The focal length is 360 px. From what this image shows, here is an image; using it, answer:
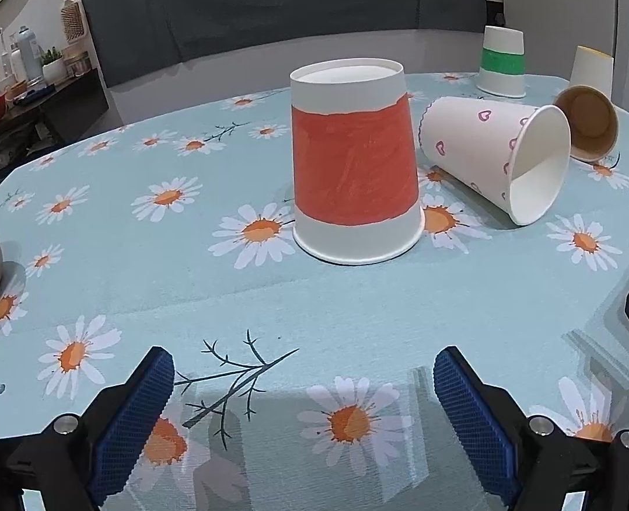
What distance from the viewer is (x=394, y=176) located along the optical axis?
0.525ft

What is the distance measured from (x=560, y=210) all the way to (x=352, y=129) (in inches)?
6.56

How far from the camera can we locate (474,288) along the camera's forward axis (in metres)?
0.165

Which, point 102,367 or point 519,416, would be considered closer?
point 519,416

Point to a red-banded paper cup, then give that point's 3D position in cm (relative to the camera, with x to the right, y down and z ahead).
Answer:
(355,168), at (1.8, -3.8, 15.4)

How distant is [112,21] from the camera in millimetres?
703

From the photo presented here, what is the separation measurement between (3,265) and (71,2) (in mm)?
893

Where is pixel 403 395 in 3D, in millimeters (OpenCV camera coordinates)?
(35, 54, 129)

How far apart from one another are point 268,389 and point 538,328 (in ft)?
0.407

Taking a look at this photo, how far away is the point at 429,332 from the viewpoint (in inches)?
5.88

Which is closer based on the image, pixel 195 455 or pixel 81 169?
pixel 195 455

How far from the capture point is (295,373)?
141 millimetres

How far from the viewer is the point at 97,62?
0.769 m

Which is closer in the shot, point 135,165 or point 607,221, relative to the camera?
point 607,221

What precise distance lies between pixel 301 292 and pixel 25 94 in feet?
3.325

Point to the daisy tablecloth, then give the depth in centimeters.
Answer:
(198, 305), 17.3 centimeters

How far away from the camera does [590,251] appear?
0.173 m

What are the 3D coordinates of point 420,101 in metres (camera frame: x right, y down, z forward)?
(0.124, -0.177, 0.376)

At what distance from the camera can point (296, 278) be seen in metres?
0.182
